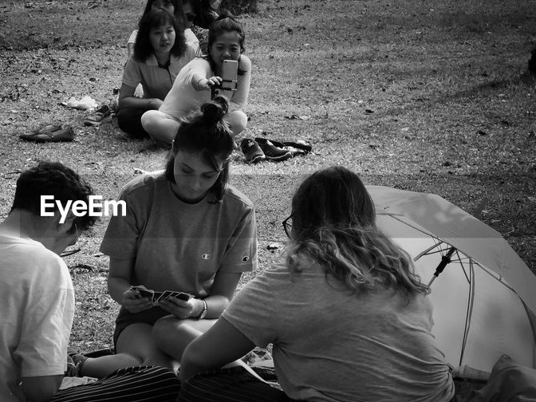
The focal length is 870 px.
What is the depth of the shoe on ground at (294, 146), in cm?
713.7
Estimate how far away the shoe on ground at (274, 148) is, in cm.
702.7
